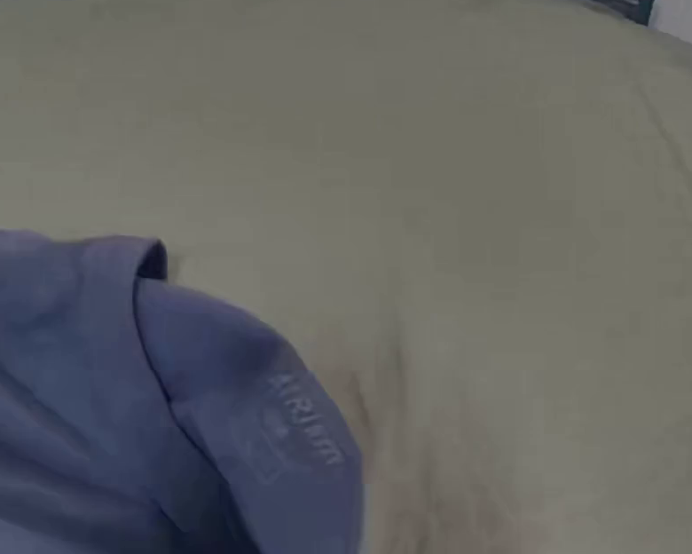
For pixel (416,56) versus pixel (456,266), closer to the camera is pixel (456,266).
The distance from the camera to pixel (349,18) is 399 millimeters.
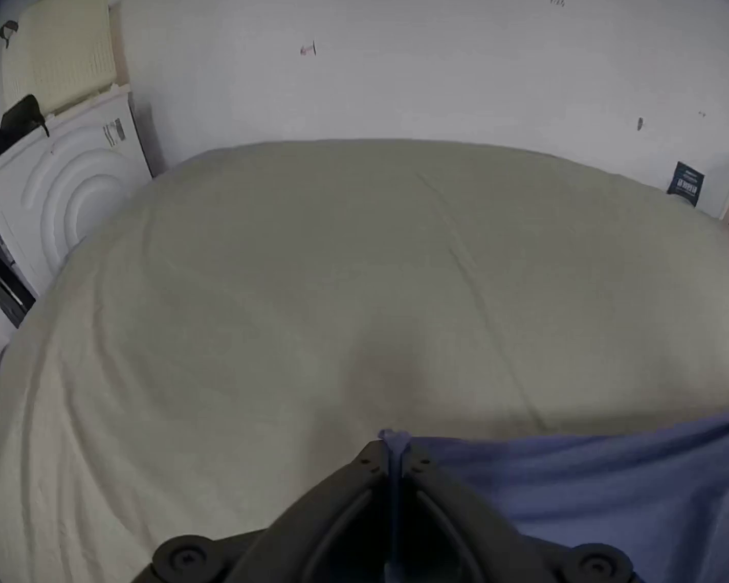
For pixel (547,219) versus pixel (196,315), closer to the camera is pixel (196,315).
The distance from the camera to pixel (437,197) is 398 millimeters.
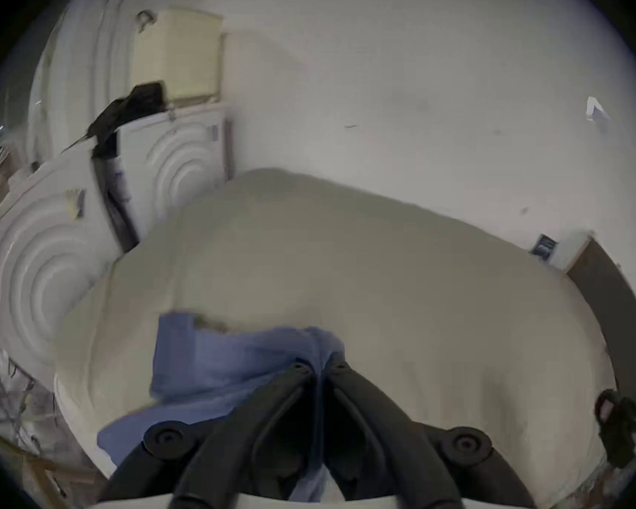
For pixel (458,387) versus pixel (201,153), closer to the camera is pixel (458,387).
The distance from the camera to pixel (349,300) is 445 millimeters.
